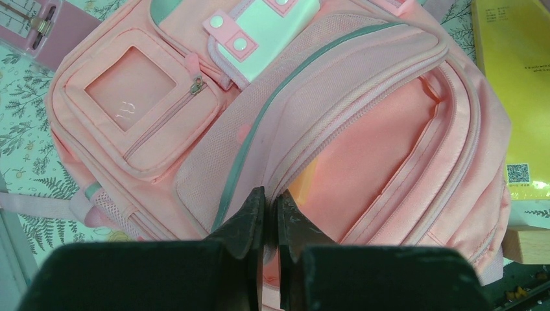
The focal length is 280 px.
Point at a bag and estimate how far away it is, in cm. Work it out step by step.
Position in the image: (201, 109)
Endpoints: (46, 97), (506, 143)
Size in pixels = √((506 − 46)² + (143 − 97)²) = 462 px
Actual size ≈ 42.5 cm
Distance = focal length × actual size / size in pixels = 280 × 42.5 / 462 = 25.8 cm
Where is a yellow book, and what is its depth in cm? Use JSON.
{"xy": [510, 21], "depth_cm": 28.6}
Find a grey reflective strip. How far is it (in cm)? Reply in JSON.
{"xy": [318, 54], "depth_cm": 16.1}
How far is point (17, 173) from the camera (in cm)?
38.3
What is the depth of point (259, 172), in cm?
15.3
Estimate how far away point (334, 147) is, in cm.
22.4
